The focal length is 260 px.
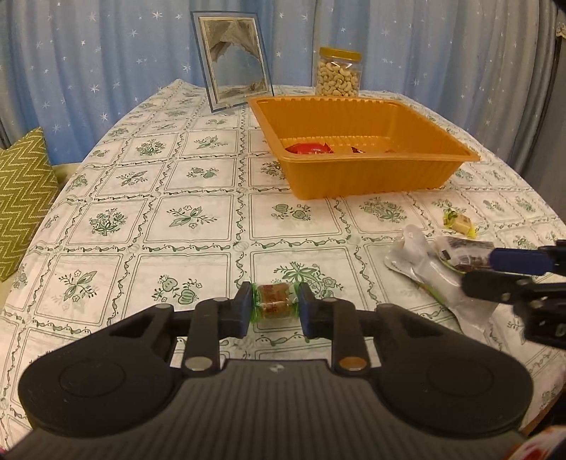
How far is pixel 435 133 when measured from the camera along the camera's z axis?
321 mm

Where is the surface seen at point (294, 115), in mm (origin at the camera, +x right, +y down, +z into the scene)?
(28, -163, 378)

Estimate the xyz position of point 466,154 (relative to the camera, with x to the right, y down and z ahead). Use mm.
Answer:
(249, -91, 271)

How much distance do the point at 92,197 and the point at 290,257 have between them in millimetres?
259

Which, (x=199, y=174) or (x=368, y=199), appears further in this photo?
(x=199, y=174)

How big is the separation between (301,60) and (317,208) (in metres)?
0.635

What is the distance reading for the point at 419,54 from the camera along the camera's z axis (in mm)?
725

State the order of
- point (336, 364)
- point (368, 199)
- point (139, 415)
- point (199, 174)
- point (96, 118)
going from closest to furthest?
point (139, 415) < point (336, 364) < point (368, 199) < point (199, 174) < point (96, 118)

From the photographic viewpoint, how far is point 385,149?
0.384 meters

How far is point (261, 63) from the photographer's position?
505 millimetres

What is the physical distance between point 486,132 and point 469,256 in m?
1.272

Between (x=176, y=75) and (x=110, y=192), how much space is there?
23.53 inches

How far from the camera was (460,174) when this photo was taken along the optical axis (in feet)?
1.133

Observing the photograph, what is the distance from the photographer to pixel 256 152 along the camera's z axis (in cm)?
35.7

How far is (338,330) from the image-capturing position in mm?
78

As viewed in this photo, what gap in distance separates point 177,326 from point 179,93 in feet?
2.291

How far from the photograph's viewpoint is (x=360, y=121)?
400 mm

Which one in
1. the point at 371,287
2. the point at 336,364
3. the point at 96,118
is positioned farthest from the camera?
the point at 96,118

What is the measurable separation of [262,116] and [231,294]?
208mm

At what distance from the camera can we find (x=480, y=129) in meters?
0.963

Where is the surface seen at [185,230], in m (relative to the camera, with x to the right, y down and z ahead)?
(-0.084, 0.006, 0.237)

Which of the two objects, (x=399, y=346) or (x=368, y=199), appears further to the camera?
(x=368, y=199)

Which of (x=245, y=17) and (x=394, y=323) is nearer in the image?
(x=394, y=323)
